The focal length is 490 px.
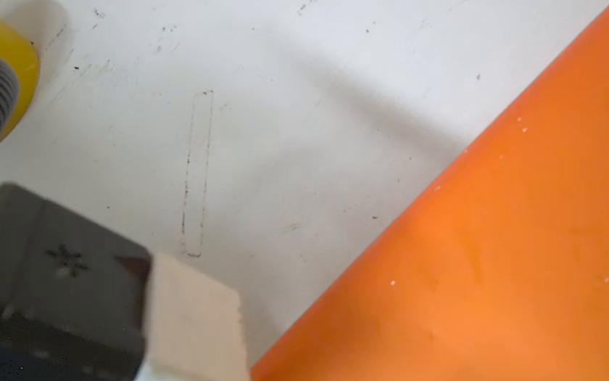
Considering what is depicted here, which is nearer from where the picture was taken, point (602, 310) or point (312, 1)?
point (602, 310)

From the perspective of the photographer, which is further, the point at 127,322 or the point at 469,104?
the point at 469,104

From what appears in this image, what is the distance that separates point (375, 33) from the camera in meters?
0.25

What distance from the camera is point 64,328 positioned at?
69 millimetres

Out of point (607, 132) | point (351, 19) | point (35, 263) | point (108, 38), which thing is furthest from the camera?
point (108, 38)

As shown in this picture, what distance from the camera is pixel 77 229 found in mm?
86

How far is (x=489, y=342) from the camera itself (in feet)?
0.31

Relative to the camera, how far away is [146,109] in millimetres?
299

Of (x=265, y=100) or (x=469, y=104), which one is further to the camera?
(x=265, y=100)

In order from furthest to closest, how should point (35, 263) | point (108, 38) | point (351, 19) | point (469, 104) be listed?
point (108, 38) > point (351, 19) > point (469, 104) > point (35, 263)

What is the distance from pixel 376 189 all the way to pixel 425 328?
0.12m

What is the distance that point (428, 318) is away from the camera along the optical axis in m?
0.10

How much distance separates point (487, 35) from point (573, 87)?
4.78 inches

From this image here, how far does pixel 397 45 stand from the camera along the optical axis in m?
0.24

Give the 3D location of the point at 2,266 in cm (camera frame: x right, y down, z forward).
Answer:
(-3.9, 1.0, 7.1)

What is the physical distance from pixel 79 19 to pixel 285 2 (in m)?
0.15

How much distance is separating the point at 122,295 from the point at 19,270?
1.4cm

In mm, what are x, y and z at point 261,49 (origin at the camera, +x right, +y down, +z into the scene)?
(-20, -69, 280)

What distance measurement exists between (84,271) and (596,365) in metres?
0.09

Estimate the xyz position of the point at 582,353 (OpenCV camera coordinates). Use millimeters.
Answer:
(55, 30, 86)

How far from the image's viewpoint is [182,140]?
10.91 inches

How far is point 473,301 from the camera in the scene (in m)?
0.10

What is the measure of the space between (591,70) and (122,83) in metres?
0.27
